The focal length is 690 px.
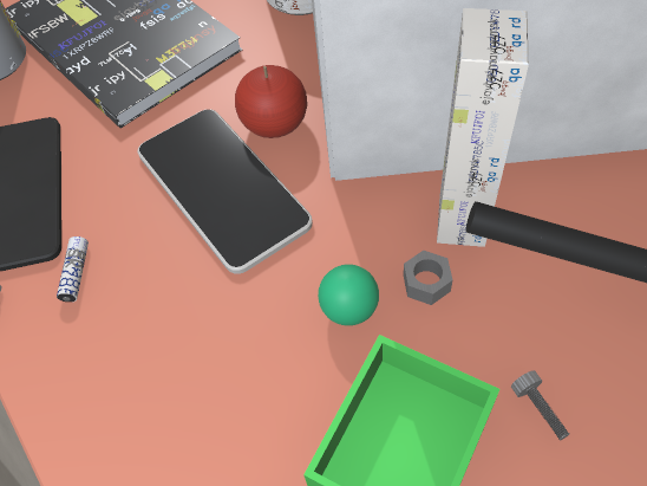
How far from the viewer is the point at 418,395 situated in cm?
45.3

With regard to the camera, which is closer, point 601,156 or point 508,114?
point 508,114

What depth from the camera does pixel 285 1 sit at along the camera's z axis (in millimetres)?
662

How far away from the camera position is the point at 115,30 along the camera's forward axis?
658mm

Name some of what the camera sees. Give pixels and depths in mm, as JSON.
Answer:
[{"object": "tray", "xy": [402, 439], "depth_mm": 438}, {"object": "bolt", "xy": [530, 389], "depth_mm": 441}, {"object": "nut", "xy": [432, 266], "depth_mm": 501}]

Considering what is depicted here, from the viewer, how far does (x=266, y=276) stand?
0.516 metres

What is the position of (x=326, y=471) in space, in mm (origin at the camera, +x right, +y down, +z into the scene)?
(2, 144, 431)

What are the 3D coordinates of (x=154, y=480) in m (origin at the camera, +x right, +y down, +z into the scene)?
(-0.108, 0.151, 0.438)

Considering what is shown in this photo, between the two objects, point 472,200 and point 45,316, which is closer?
point 472,200

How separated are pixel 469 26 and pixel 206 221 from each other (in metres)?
0.254

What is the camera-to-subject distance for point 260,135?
0.572m

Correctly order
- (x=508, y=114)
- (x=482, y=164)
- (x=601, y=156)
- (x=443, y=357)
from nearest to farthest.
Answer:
(x=508, y=114)
(x=482, y=164)
(x=443, y=357)
(x=601, y=156)

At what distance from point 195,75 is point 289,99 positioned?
5.09 inches

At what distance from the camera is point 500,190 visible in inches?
21.43

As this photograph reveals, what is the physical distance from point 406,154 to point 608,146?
0.546 feet

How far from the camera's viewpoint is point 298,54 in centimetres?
64.6

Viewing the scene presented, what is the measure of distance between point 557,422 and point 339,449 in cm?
13.9

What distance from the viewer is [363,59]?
0.456 meters
